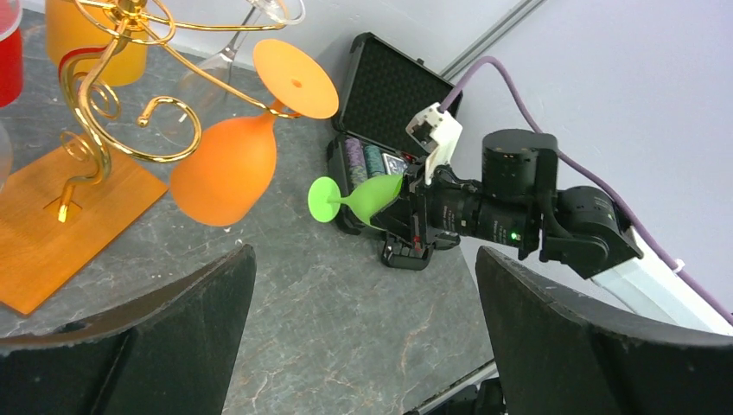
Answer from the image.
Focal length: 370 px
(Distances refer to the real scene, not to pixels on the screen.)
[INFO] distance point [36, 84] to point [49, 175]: 0.15 m.
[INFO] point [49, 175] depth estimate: 0.43 m.
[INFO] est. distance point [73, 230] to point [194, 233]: 0.14 m.
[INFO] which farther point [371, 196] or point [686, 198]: Point [686, 198].
